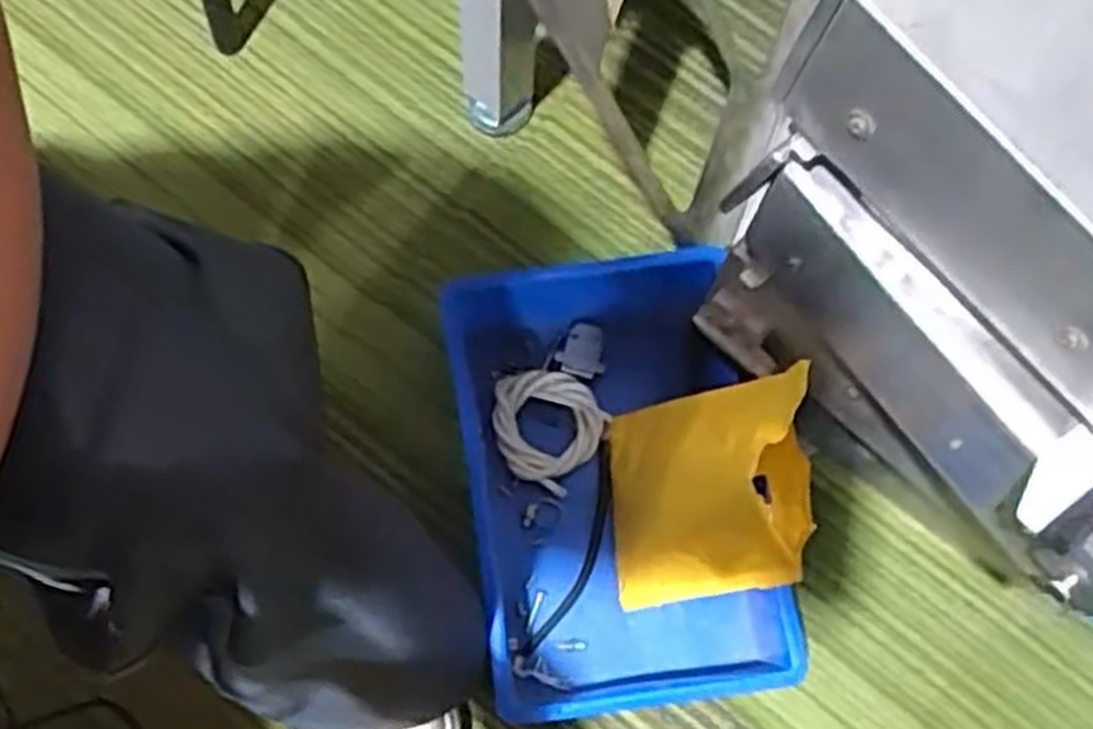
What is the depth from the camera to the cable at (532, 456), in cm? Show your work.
Edges: (552, 368), (552, 492)
Physical size across the view ≈ 9.0 cm
Apparent size = 492 - 368 = 124 px
Focal length ≈ 1010 px
Distance from the camera = focal length * physical size / apparent size = 1010 * 9.0 / 124 = 73.3 cm
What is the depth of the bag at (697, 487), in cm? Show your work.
Edges: (805, 364), (625, 609)
Physical size across the view ≈ 20.0 cm
Apparent size = sqrt((805 - 625)^2 + (609 - 364)^2) = 304 px
Distance from the camera = focal length * physical size / apparent size = 1010 * 20.0 / 304 = 66.4 cm
